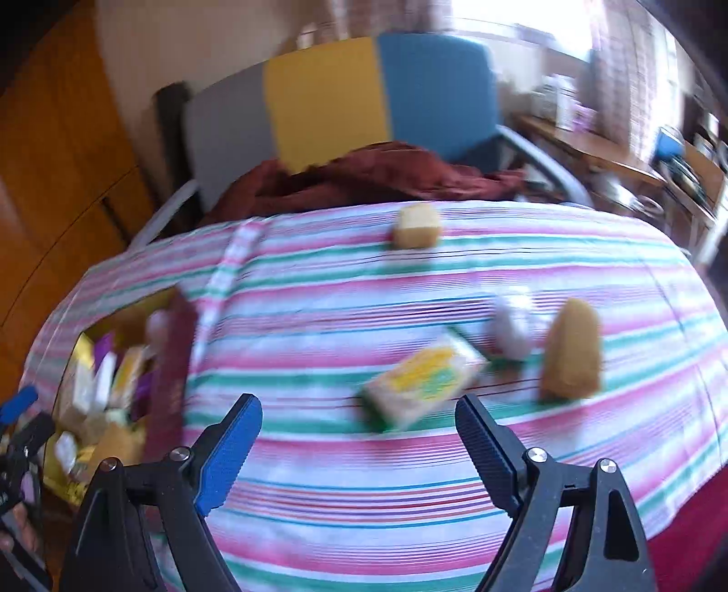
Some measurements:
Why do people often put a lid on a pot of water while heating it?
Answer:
A lid keeps the heat in, so the water boils sooner.
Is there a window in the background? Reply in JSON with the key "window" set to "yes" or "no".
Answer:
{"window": "yes"}
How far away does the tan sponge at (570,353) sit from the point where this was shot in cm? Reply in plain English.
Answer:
Seen from the camera, the tan sponge at (570,353) lies at a depth of 17.6cm.
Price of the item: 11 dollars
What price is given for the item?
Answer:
The price given is 11 dollars.
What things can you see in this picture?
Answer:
A table with a striped cloth, a few tan blocks, a wrapped packet, a small whitish item, an open box of items, a seat with a dark red cloth on it, and gripper fingers.
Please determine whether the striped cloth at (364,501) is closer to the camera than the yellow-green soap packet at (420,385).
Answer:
yes
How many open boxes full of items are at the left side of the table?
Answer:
Just one
